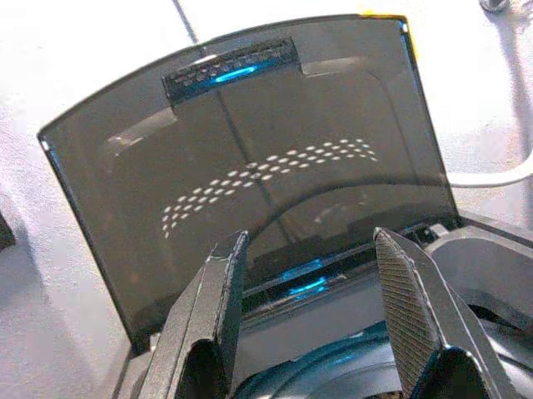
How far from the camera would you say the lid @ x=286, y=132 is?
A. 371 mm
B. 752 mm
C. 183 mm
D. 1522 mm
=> A
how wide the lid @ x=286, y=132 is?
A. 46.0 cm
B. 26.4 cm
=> B
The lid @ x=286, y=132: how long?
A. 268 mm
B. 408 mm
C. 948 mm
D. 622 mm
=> B
